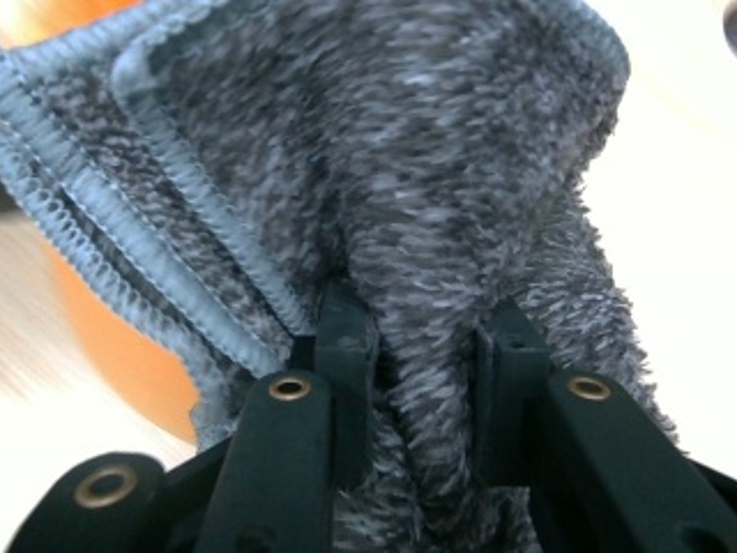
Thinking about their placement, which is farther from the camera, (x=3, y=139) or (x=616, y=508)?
(x=3, y=139)

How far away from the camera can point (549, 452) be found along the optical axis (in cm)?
6.9

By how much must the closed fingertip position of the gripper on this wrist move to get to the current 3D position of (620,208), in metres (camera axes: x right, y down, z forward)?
(0.108, -0.038, 0.118)

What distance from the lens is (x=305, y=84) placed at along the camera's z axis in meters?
0.086

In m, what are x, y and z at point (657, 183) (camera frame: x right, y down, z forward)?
(0.137, -0.044, 0.236)

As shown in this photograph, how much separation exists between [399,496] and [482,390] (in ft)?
0.072

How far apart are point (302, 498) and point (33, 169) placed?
2.75 inches

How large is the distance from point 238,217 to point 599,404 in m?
0.065

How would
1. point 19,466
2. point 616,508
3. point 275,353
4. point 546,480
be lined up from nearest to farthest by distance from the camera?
1. point 616,508
2. point 546,480
3. point 275,353
4. point 19,466

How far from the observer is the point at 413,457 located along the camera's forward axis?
82 mm

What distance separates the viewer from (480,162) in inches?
3.40

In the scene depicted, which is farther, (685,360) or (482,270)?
(685,360)

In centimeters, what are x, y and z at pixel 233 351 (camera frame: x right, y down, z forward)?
(-2.4, 1.3, 8.8)

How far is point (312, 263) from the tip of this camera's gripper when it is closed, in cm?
2.8

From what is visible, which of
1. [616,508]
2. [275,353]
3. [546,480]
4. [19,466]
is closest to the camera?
[616,508]

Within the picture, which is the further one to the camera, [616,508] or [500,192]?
[500,192]

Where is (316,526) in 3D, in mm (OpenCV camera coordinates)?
(-5, 24, 48)

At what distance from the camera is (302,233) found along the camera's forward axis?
0.092 metres

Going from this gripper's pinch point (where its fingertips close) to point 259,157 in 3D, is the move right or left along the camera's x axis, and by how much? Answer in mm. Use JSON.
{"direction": "left", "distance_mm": 27}

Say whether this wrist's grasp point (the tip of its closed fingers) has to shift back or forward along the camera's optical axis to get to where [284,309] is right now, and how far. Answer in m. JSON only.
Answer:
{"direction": "back", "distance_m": 0.021}

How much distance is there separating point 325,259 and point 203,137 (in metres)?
0.030

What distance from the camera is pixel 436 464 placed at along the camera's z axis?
82mm

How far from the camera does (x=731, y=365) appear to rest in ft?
0.698

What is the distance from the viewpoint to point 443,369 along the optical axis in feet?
0.274

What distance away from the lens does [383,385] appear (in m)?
0.086

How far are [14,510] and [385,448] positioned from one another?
0.548ft
